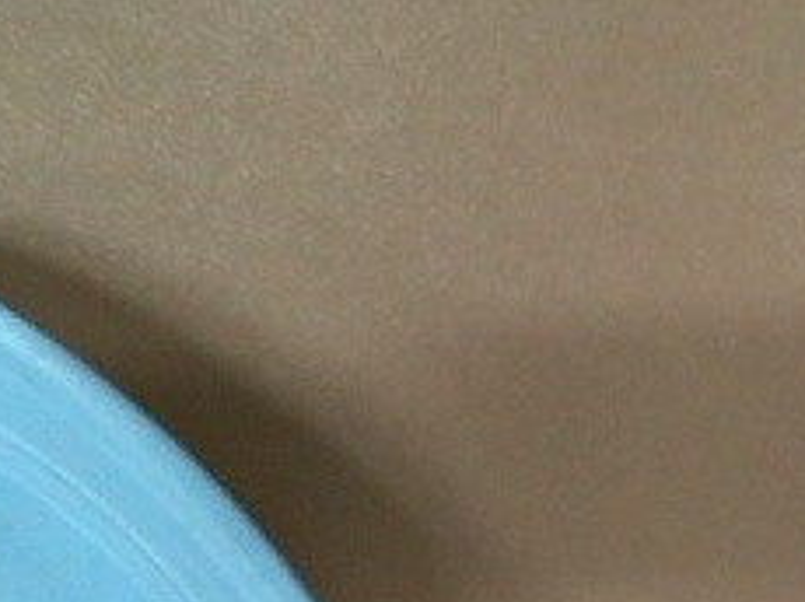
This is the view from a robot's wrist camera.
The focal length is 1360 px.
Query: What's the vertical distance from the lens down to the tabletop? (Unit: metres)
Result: Approximately 0.151 metres
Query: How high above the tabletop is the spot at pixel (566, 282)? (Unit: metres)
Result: Approximately 0.000 metres
